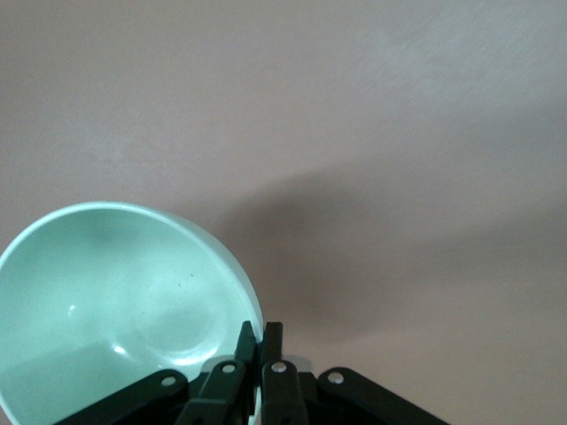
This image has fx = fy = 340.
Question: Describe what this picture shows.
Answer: A black gripper is at the rim of a shiny pale green bowl on a plain, light greyish-beige surface, with soft shadows to the right.

Question: Tell me the distance from the viewpoint to point (x=478, y=209). Report lengths in cm. A rough figure will do. Spell it out.
Answer: Twenty-four centimetres

Question: What's the camera's distance to point (x=392, y=319) (cm)? A rough figure will do. Spell it out.
Answer: Twenty-seven centimetres

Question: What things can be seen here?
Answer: A pale green bowl, a black gripper and a plain surface.

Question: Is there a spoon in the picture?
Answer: No, there is no spoon in view.

Question: Is distance camera to the green bowl at pixel (x=116, y=302) smaller than 41 centimetres? Reply YES or NO.
Answer: YES

